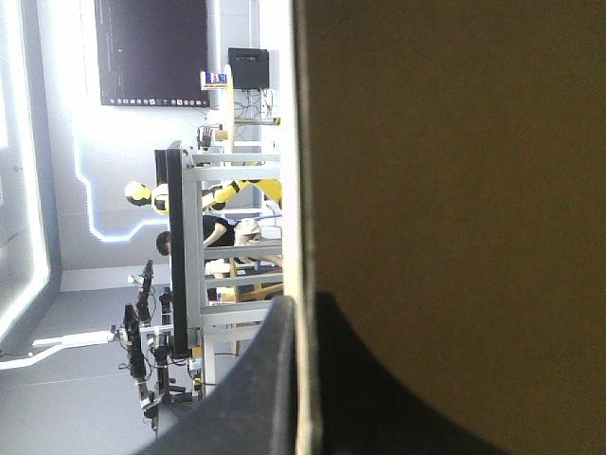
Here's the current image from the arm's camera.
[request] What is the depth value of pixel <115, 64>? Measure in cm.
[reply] 487 centimeters.
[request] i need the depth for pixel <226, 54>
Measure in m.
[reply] 4.95 meters.
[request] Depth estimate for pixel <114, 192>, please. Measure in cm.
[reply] 521 centimeters.
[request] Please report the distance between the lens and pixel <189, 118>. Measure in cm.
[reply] 511 centimeters.
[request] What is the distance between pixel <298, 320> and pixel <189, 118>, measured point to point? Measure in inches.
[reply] 206 inches.
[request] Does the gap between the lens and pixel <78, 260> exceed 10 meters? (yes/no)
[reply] No.
